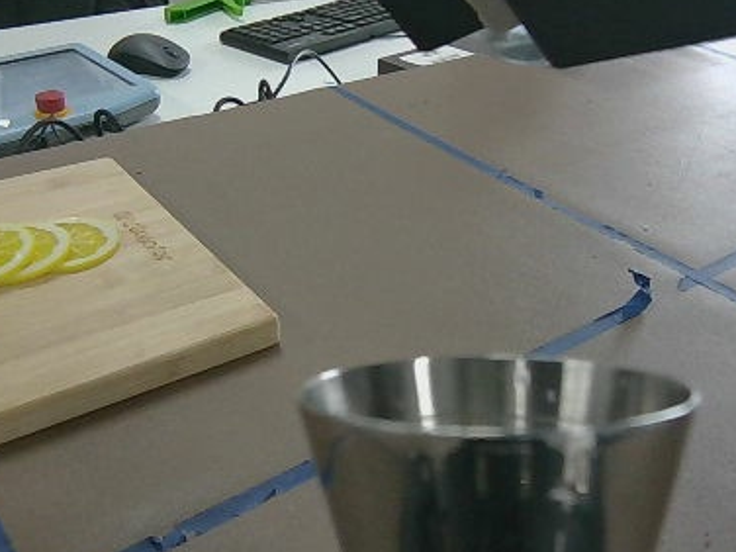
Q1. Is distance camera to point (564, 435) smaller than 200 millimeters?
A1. yes

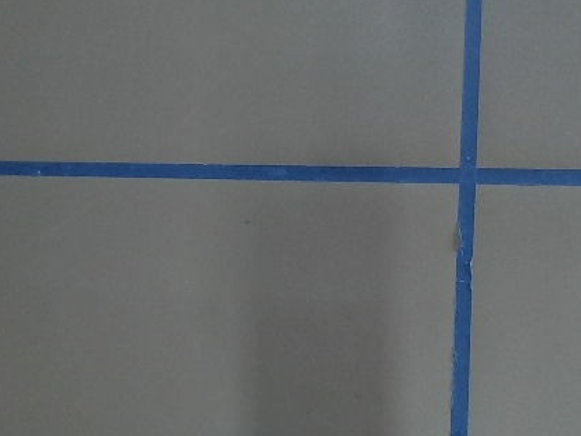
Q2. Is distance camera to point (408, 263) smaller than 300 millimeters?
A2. no

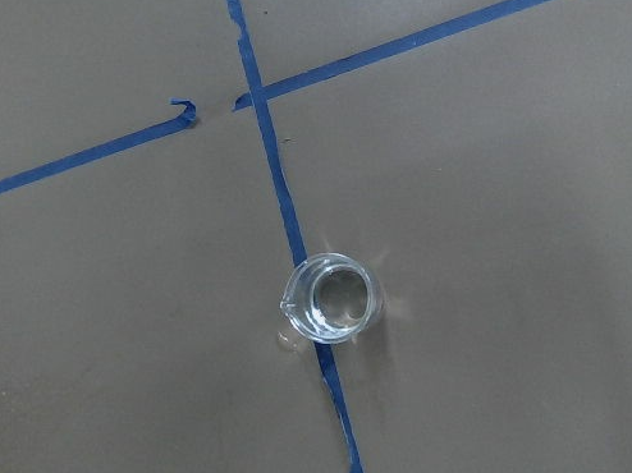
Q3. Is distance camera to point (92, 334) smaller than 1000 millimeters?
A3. yes

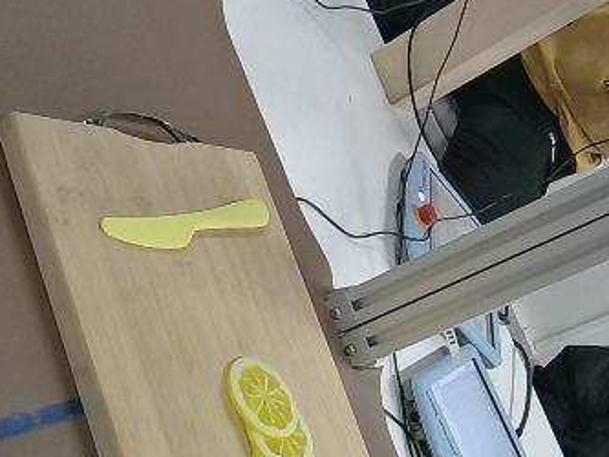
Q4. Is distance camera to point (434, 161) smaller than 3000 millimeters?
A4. yes

